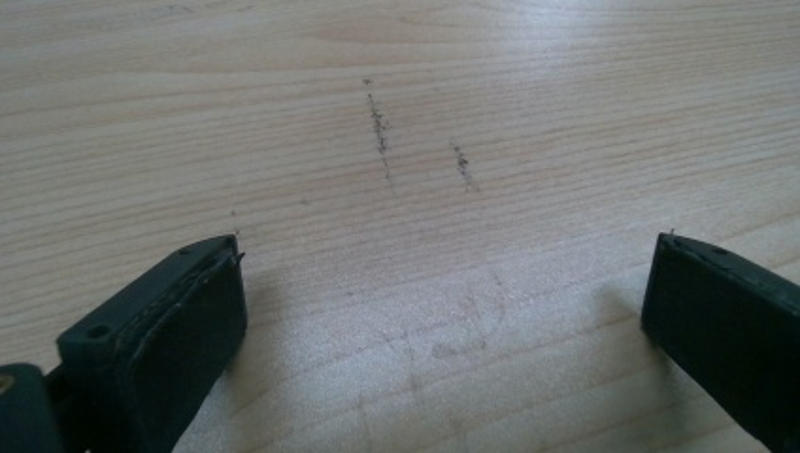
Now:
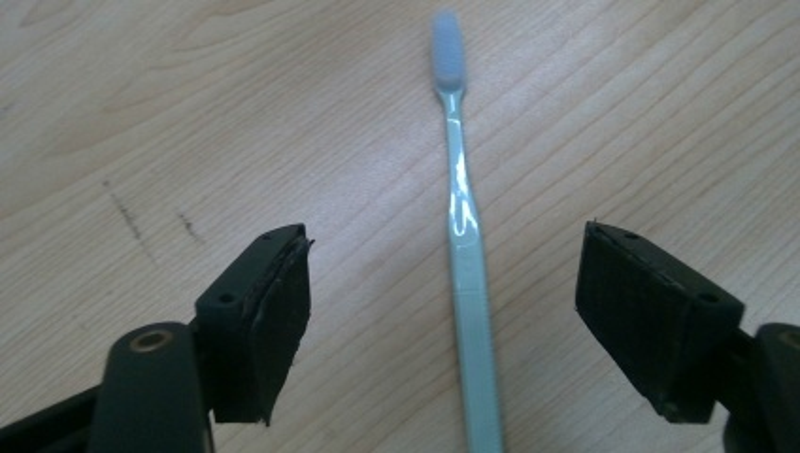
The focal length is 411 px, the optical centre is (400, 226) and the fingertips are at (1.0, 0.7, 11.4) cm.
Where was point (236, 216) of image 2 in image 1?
[542, 175]
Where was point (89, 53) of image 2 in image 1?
out of view
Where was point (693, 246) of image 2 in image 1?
out of view
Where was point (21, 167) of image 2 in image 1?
[271, 34]
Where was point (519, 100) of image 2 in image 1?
out of view
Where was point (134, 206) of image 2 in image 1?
[394, 116]
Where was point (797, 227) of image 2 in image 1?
out of view
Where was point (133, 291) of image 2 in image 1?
[341, 213]
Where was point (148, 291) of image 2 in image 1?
[365, 221]
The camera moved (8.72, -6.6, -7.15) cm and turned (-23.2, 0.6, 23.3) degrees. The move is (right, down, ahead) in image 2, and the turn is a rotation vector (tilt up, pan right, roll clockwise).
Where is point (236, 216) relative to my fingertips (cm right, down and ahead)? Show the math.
Match in image 1: (542, 175)
Lens distortion: small
Corrected for the turn = (542, 175) rotated by (23.2, -0.6, -23.3) degrees = (487, -74)
Parallax in y = -74 - 216 = -290 px
Pixels from centre = -74 - 226 = -300 px
Depth = (focal length · move down - pixels from centre · move ahead) / parallax = (411 · (-6.6) - (-300) · (-7.15)) / (-290) = (-2712.6 - 2145) / (-290) = -4857.6 / (-290) = 16.8 cm
Right of the camera = (x - centre x) · depth / focal length = (236 - 400) · 16.8 / 411 = -6.7 cm
Down from the camera = (y - centre y) · depth / focal length = (216 - 226) · 16.8 / 411 = -0.4 cm
From the fingertips = (right, down, depth) - fingertips = (-6.7, -0.4, 16.8) - (1.0, 0.7, 11.4) = (-7.7, -1.1, 5.4) cm
Is that point where the fingertips would close? no
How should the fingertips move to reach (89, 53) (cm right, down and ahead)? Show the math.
Match in image 1: out of view, so can't triangulate
Estimated depth ≈ 17.7 cm
Right of the camera = (x - centre x) · depth / focal length = (89 - 400) · 17.7 / 411 = -13.4 cm
Down from the camera = (y - centre y) · depth / focal length = (53 - 226) · 17.7 / 411 = -7.5 cm
From the fingertips = (right, down, depth) - fingertips = (-13.4, -7.5, 17.7) - (1.0, 0.7, 11.4) = (-14.4, -8.2, 6.3) cm
Is that point where the fingertips would close? no
